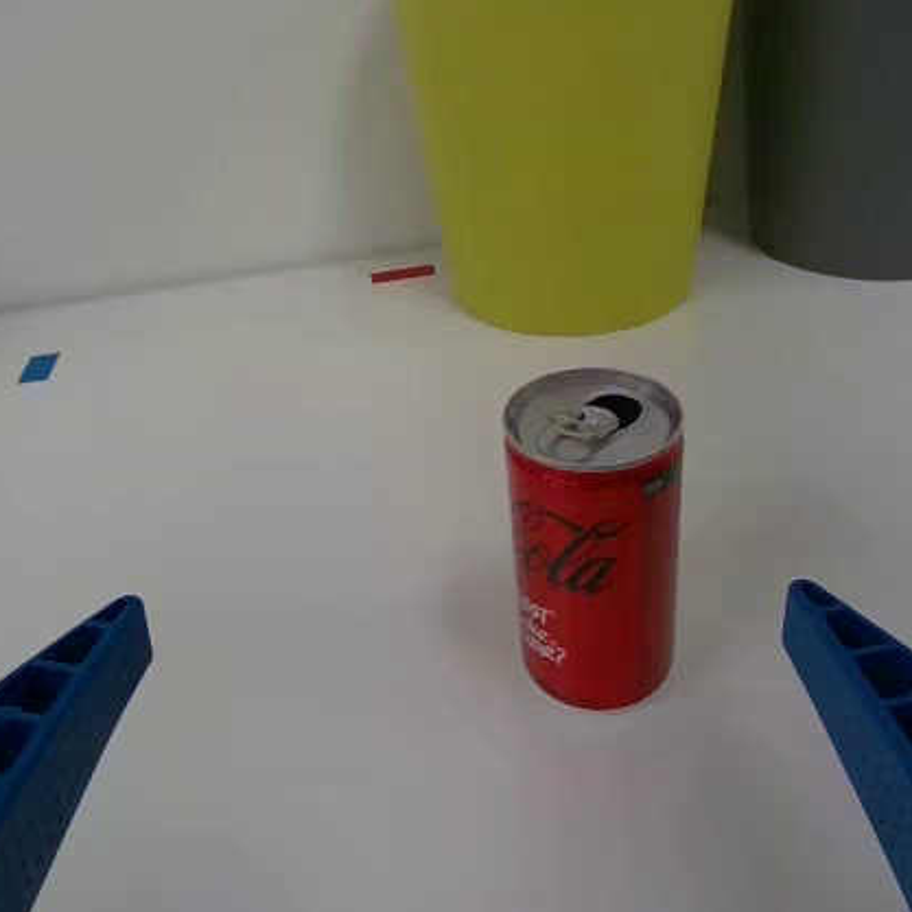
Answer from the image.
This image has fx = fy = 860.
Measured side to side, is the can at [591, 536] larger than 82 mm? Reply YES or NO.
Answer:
NO
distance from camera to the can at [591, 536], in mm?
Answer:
242 mm
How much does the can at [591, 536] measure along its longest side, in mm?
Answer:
111 mm
